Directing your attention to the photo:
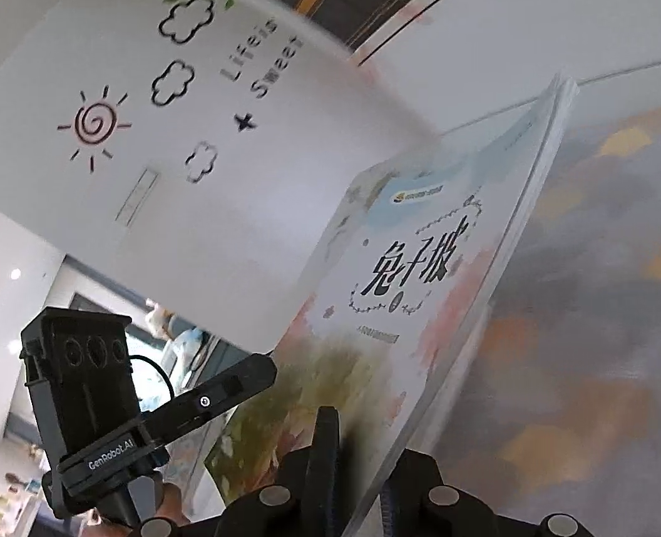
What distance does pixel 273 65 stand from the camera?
5.420ft

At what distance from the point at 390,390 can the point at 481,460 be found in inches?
6.35

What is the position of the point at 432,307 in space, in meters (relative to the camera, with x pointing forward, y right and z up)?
(0.111, 0.030, -0.011)

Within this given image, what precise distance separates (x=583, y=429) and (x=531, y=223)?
188mm

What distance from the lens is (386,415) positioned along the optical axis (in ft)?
0.33

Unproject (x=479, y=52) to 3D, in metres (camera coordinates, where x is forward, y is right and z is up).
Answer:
(0.389, 0.171, 0.265)

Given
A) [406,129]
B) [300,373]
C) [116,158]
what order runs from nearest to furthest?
1. [300,373]
2. [116,158]
3. [406,129]

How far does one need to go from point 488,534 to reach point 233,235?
1.58 metres

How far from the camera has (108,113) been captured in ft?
4.45

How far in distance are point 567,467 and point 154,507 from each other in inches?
9.64

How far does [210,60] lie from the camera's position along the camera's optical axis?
60.54 inches

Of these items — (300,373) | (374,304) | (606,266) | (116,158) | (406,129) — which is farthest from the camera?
(406,129)

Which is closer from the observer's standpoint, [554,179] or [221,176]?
[554,179]

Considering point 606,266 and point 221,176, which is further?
point 221,176

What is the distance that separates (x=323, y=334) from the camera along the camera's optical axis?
17.0 cm

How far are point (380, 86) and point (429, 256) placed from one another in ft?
1.60

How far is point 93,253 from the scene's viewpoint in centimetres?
134.3

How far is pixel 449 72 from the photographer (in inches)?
17.53

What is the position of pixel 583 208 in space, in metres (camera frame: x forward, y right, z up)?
(0.258, 0.197, 0.055)

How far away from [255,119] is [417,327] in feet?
5.54

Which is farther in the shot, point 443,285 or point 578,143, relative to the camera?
point 578,143

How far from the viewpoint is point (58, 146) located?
126.4cm

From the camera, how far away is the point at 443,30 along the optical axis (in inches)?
15.19
